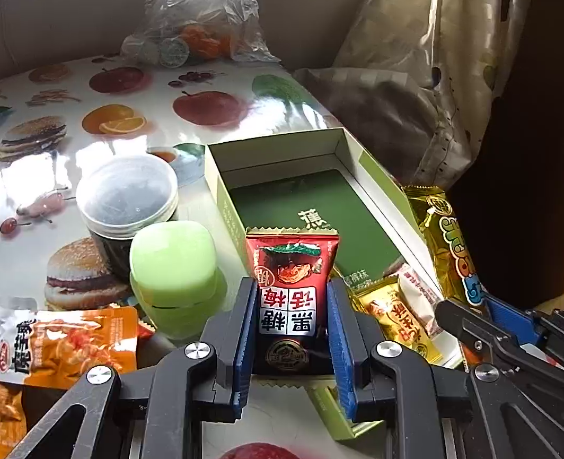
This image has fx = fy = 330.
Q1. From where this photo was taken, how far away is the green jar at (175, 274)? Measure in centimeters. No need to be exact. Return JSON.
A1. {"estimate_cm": 16}

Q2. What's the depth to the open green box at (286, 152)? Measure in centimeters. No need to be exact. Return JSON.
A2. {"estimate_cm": 31}

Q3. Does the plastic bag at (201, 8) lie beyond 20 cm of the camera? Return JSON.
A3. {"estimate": true}

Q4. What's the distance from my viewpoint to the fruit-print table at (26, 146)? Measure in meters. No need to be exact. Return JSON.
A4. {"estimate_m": 0.27}

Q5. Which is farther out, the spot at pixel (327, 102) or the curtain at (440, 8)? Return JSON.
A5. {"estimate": "spot at pixel (327, 102)"}

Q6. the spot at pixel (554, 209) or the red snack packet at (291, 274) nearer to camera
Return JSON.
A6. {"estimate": "red snack packet at (291, 274)"}

